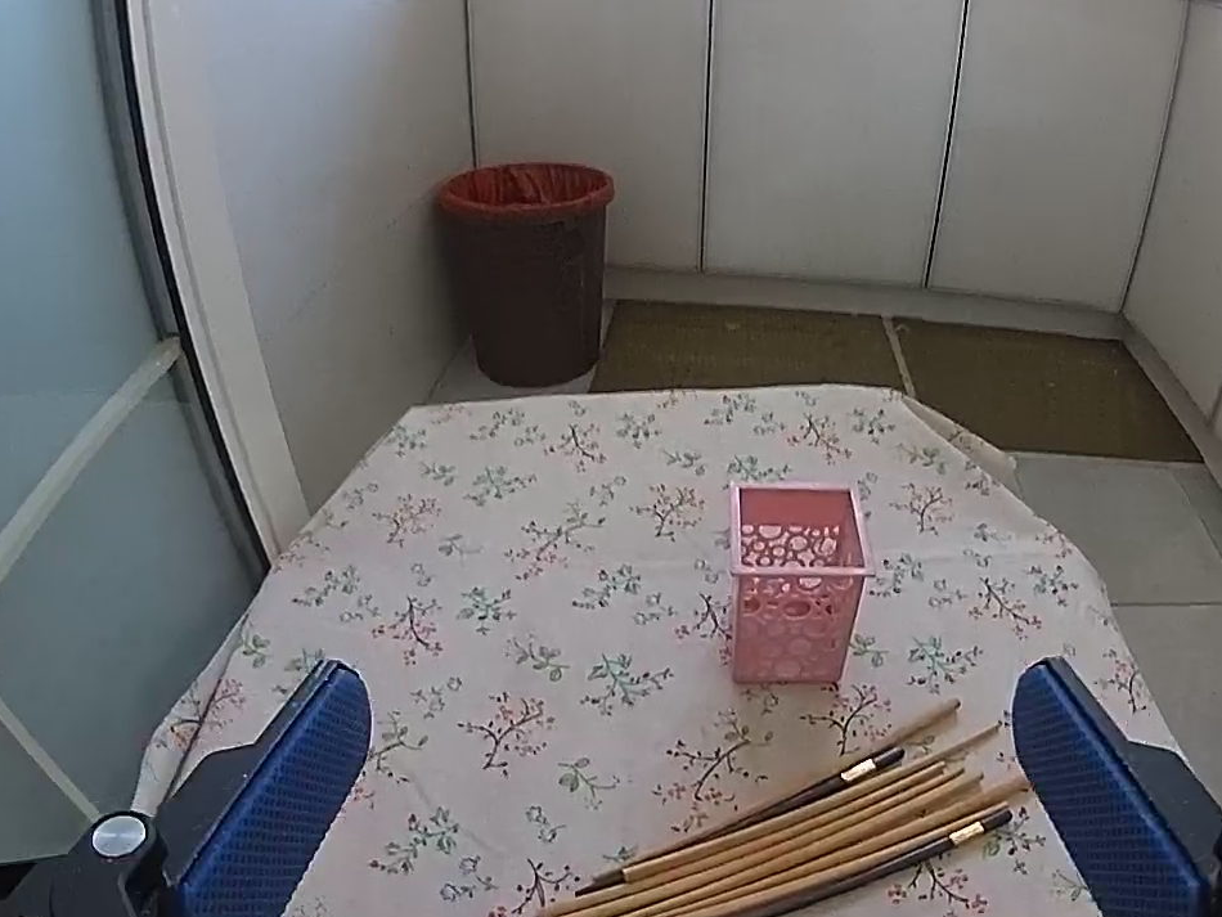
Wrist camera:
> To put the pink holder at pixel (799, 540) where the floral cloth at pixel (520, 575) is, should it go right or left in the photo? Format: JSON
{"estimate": "left"}
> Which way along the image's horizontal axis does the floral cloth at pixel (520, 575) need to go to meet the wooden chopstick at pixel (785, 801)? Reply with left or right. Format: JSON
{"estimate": "right"}
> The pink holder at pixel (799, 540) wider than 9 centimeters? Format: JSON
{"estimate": false}
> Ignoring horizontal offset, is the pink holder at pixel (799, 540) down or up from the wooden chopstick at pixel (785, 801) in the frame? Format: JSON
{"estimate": "up"}
